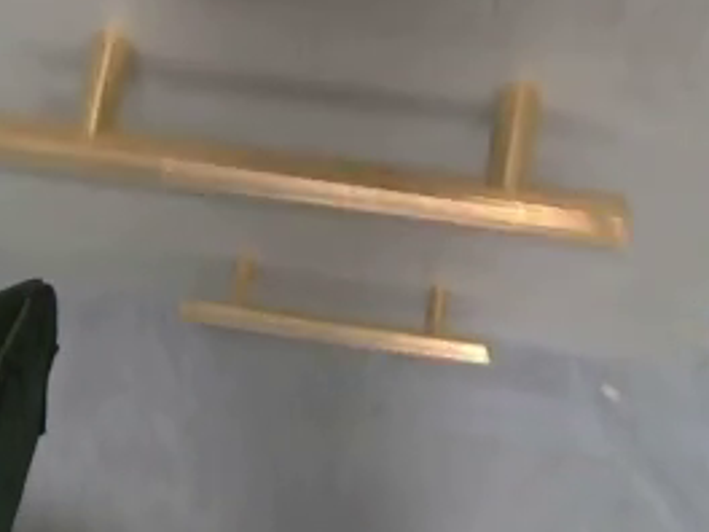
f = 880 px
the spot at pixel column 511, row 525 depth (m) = 0.58
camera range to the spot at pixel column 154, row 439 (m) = 0.59
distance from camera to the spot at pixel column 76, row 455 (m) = 0.59
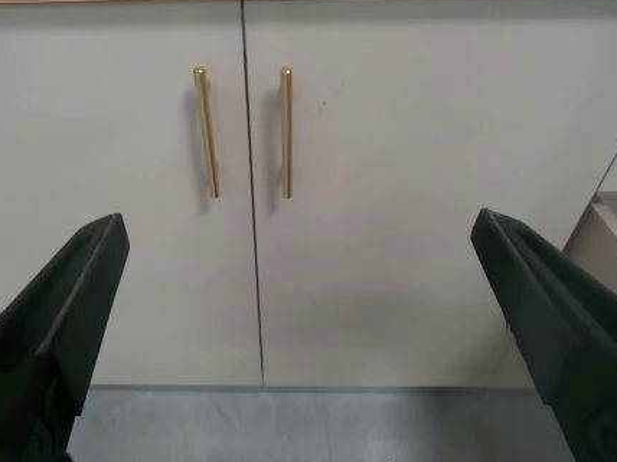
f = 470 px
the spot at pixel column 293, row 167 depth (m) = 0.49
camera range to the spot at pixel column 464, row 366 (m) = 0.78
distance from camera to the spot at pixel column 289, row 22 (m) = 0.40
